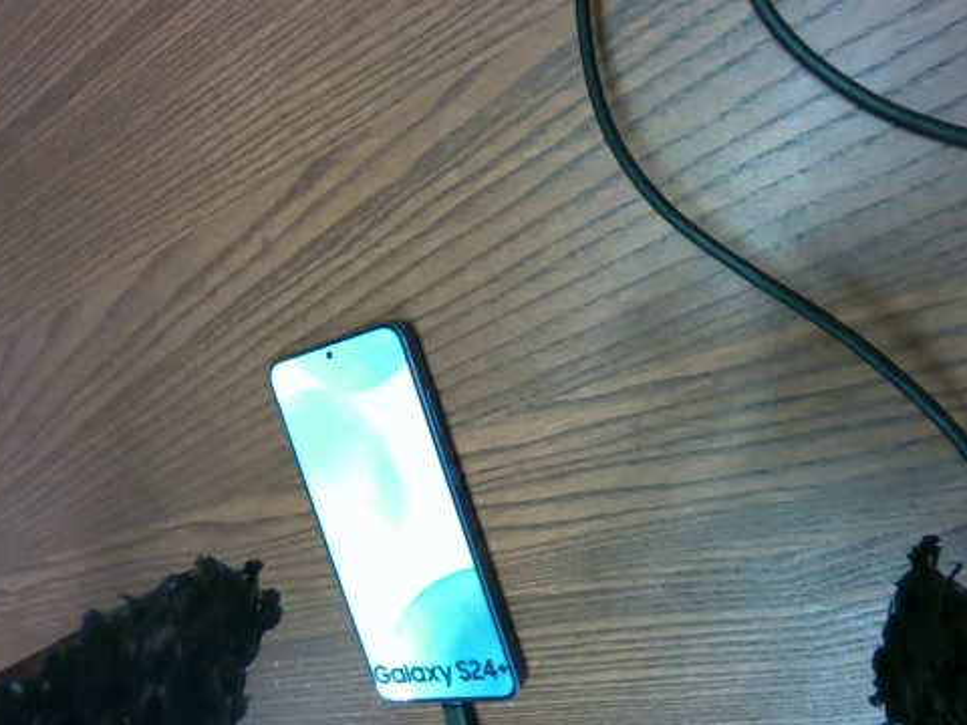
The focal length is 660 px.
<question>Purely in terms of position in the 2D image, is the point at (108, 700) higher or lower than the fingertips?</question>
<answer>Lower.</answer>
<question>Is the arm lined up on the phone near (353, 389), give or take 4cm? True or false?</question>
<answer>False.</answer>
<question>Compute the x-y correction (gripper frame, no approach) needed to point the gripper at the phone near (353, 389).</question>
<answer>9.1cm left, 4.8cm down.</answer>
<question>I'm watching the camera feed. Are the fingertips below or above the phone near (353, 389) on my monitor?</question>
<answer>Below.</answer>
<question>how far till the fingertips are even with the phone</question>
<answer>16.0cm.</answer>
